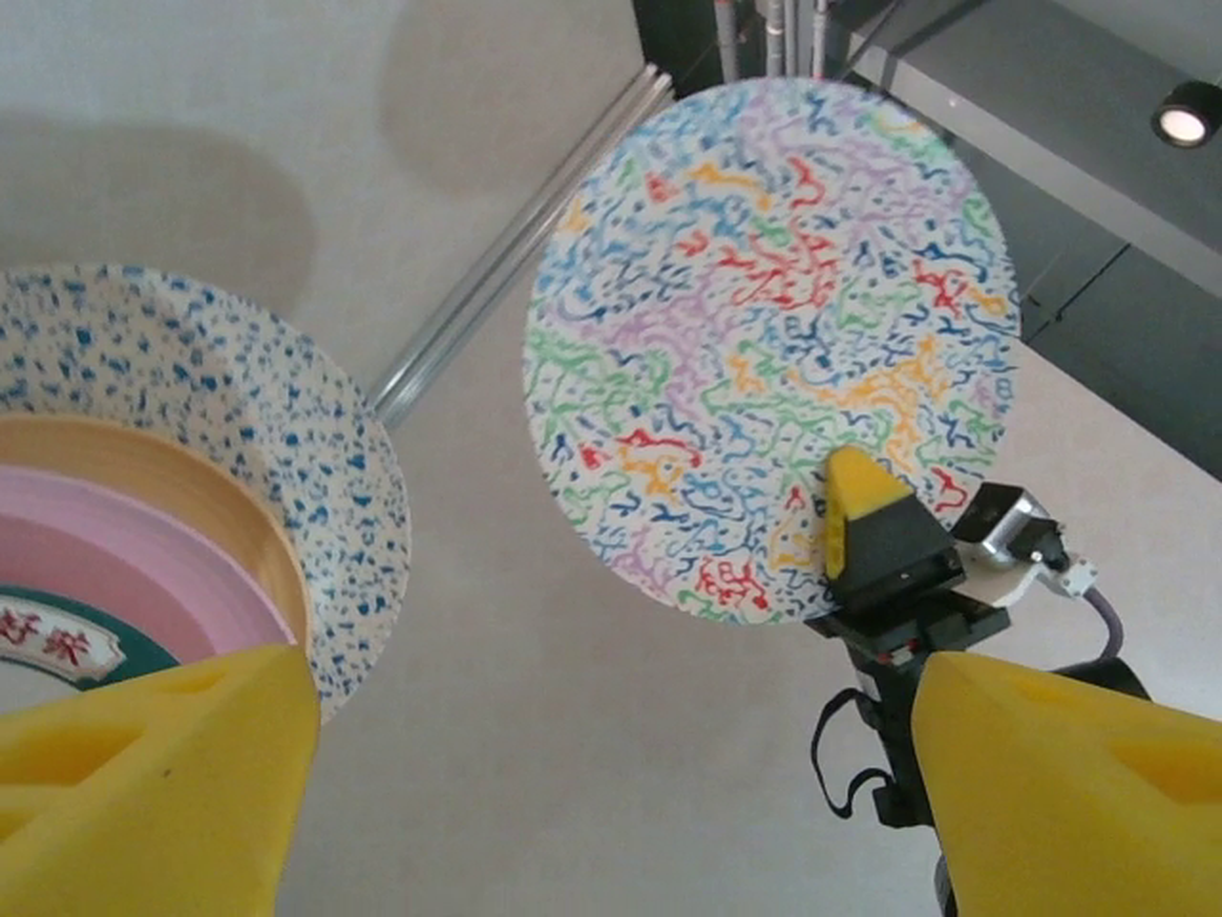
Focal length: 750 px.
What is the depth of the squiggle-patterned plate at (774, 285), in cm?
35.1
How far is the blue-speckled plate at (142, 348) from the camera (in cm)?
32.8
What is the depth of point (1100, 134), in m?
2.730
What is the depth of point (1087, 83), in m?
2.767
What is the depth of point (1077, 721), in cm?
7.1
